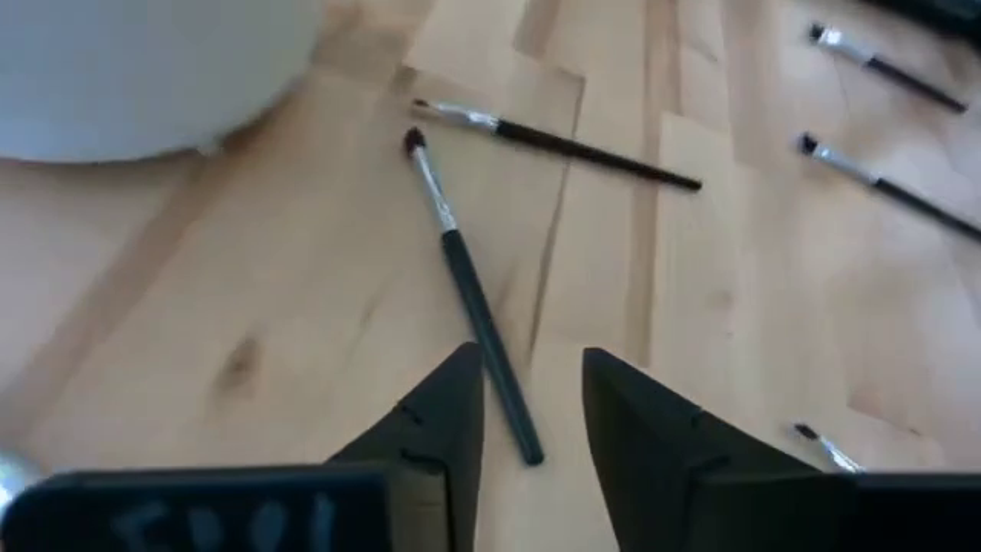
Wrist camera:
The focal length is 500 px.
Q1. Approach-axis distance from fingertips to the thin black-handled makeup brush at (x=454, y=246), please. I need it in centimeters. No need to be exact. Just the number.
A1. 7

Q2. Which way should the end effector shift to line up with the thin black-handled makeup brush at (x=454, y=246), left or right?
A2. left

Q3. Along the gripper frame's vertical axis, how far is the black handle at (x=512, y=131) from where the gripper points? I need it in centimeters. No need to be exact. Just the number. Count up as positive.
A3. 4

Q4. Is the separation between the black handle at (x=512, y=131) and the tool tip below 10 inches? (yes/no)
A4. Yes.

